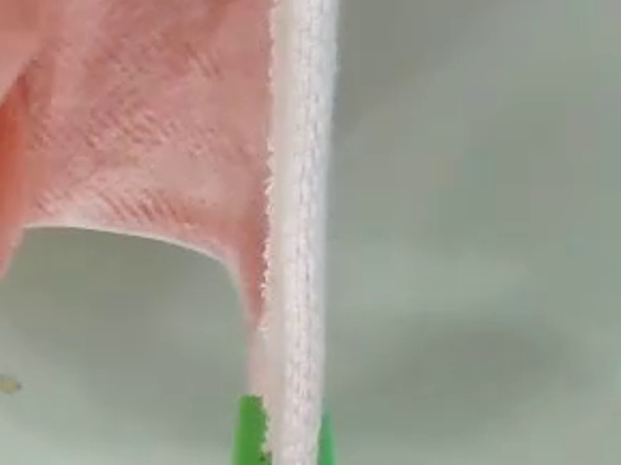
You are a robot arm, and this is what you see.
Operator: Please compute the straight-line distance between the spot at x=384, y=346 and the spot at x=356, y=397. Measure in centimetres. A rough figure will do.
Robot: 4 cm
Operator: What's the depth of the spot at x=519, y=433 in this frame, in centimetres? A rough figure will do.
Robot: 50 cm
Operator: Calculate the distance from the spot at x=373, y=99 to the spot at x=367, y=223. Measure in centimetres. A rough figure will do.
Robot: 8 cm
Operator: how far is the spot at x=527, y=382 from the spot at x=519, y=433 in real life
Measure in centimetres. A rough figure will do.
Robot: 4 cm
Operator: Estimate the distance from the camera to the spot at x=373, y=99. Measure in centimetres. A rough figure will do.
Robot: 46 cm
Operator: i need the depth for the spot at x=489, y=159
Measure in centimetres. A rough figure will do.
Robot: 46 cm
